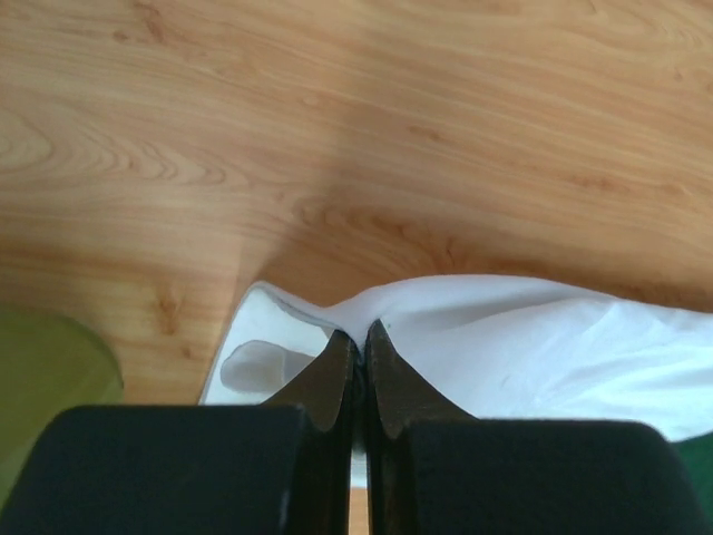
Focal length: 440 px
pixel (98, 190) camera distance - 27.0 cm
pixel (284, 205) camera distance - 29.5 cm
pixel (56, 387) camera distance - 22.9 cm
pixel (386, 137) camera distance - 29.7 cm
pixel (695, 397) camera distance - 37.7 cm
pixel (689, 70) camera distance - 32.9 cm
